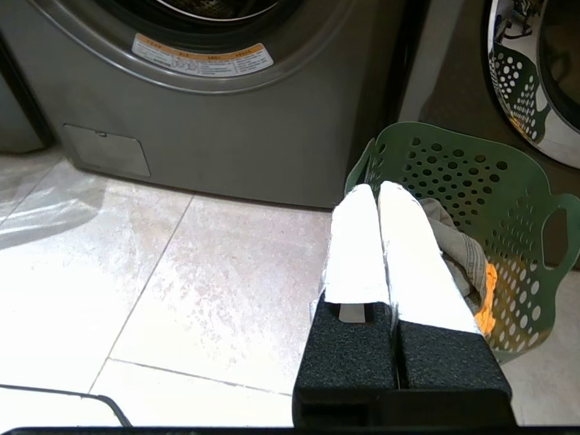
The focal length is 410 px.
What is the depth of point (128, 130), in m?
0.803
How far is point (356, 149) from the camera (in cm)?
79.0
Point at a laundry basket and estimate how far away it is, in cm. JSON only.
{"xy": [541, 193], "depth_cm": 64.5}
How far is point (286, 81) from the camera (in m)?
0.676
